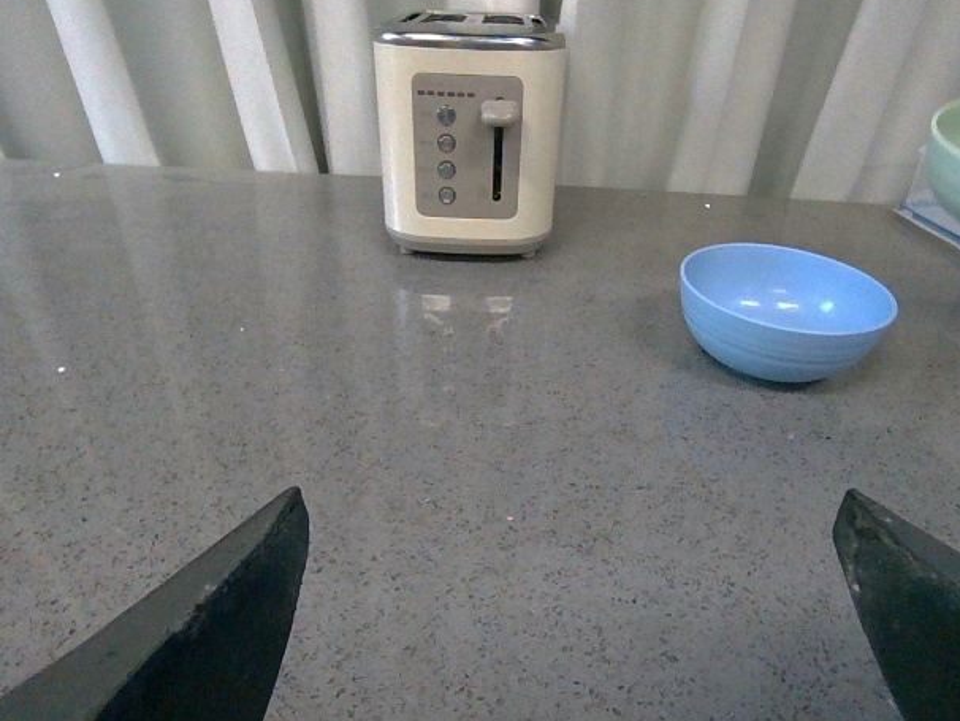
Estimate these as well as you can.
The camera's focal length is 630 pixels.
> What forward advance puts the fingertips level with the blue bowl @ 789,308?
It's 0.341 m.
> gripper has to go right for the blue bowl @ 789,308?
Yep
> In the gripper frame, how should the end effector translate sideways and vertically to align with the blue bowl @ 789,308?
You'd move 0.196 m right and 0.114 m down.
